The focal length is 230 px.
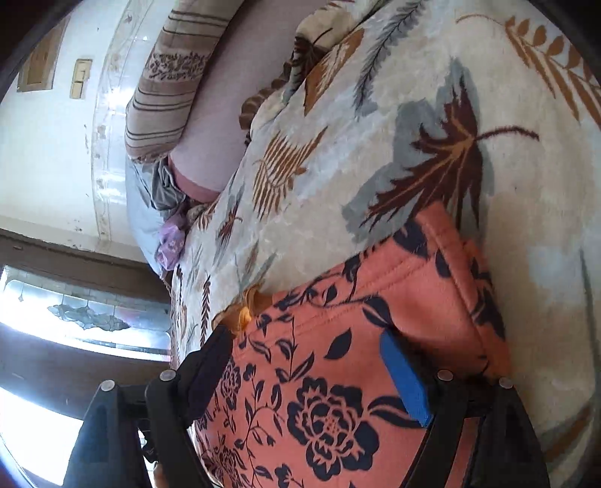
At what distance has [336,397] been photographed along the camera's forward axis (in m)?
0.115

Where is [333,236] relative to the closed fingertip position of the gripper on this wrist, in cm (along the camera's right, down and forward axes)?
(2.1, -5.8, 4.8)

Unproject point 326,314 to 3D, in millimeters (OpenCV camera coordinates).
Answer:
(13, 31, 139)

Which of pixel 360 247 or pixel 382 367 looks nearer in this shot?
pixel 382 367

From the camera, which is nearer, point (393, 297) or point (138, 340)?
point (393, 297)

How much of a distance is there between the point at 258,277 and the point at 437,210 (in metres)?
0.217

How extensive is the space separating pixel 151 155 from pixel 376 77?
49.8 centimetres

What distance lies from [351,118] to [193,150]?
17.71 inches

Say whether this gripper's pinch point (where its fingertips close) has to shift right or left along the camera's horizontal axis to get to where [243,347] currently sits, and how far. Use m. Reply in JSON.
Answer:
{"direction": "left", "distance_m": 0.066}

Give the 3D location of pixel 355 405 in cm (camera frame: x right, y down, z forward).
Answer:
(2.7, 7.5, 10.3)

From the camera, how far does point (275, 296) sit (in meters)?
0.212

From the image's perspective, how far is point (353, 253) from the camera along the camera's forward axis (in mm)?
158

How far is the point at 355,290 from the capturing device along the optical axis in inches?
4.81

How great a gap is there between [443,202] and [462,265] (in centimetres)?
5.0

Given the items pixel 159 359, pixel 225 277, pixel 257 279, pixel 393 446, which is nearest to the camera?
pixel 393 446

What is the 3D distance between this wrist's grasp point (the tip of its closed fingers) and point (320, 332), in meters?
0.016

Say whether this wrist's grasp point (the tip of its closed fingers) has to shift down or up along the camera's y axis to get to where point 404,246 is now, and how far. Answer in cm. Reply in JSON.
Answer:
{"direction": "up", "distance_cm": 4.4}

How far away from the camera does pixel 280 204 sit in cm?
25.5

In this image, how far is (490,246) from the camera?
8.2 cm

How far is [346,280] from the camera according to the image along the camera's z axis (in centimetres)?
12.8

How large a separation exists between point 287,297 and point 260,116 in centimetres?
36.3

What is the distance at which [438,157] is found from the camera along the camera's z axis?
0.110 metres

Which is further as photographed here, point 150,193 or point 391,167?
point 150,193

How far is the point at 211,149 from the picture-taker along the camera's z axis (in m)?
0.462

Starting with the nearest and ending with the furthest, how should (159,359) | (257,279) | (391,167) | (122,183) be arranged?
(391,167)
(257,279)
(122,183)
(159,359)

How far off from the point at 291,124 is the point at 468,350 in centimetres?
33.0

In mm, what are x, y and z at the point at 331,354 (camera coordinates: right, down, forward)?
(16, 53, 128)
